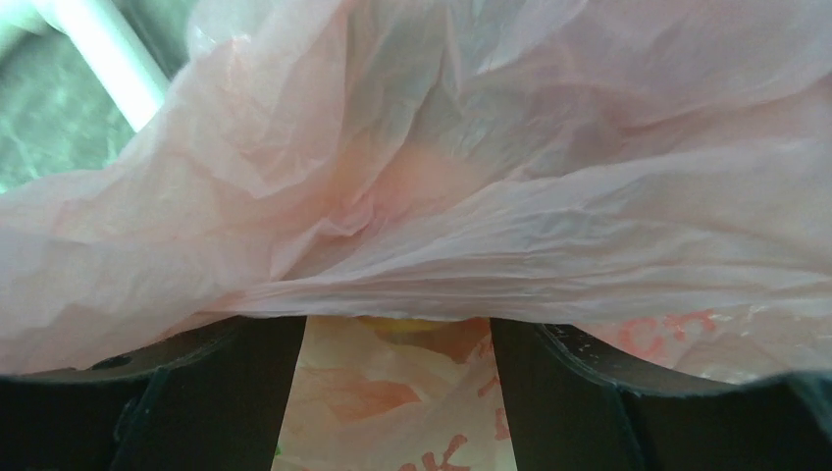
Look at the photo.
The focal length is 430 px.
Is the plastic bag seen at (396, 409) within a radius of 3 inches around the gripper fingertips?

Yes

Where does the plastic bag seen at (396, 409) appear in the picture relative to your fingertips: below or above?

Below

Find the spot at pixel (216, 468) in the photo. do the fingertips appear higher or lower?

Higher

